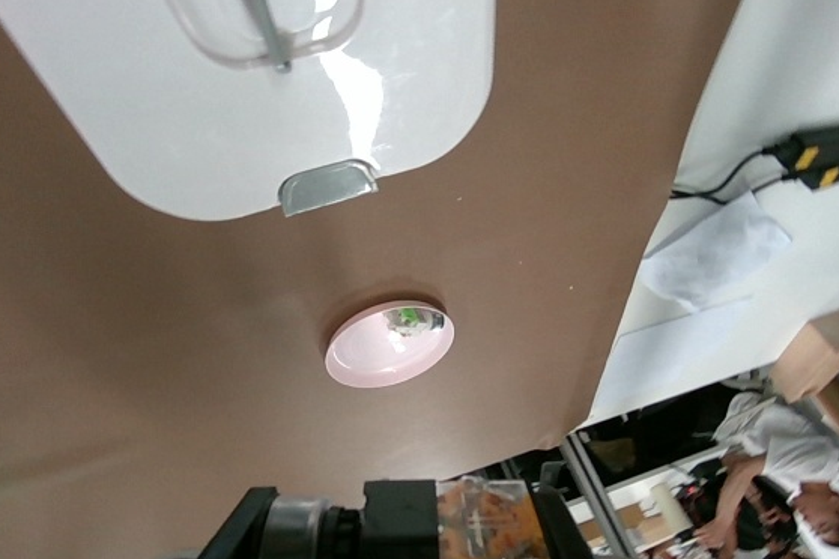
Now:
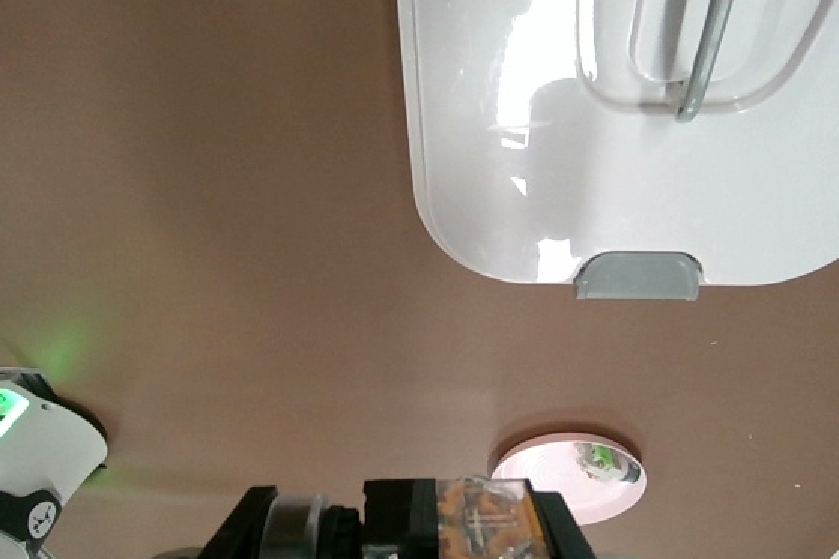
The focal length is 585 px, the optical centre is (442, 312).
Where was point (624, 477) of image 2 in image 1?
[432, 326]
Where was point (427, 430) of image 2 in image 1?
[255, 343]
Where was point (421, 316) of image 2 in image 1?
[202, 251]
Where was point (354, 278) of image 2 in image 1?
[122, 237]
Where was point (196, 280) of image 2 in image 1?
out of view
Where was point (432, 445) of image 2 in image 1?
[265, 354]
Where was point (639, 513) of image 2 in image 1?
[458, 350]
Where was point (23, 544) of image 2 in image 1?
out of view
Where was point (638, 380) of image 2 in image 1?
[413, 247]
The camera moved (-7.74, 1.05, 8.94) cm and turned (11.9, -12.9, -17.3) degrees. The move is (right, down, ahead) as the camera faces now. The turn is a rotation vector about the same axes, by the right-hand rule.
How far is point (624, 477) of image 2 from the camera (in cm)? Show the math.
In image 1: (432, 326)
Lens distortion: small
Corrected for the turn = (432, 326) rotated by (-11.9, 12.9, 17.3) degrees = (543, 467)
Disparity in x = 543 - 624 = -81 px
Pixels from centre = 543 - 442 = 101 px
Depth = (focal length · move right - pixels from centre · move ahead) / disparity = (585 · (-7.74) - 101 · 8.94) / (-81) = (-4527.9 - 902.94) / (-81) = -5430.84 / (-81) = 67.0 cm
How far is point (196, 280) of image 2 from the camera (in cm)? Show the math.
In image 1: out of view, so can't triangulate
Estimated depth ≈ 53.0 cm
